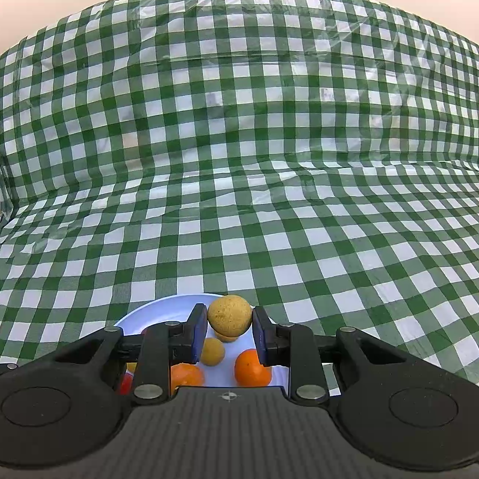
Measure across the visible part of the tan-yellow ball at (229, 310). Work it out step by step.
True size: about 2.2 cm
Edge pixels: (229, 295), (229, 337)
Apparent size = 337 - 295 = 42 px
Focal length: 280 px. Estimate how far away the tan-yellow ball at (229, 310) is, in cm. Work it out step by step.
Depth = focal length * true size / apparent size = 280 * 2.2 / 42 = 14.7 cm
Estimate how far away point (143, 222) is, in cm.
43.5
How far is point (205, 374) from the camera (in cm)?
24.1
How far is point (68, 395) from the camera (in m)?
0.049
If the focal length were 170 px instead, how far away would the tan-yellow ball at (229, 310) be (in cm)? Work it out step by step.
Depth = focal length * true size / apparent size = 170 * 2.2 / 42 = 8.9 cm
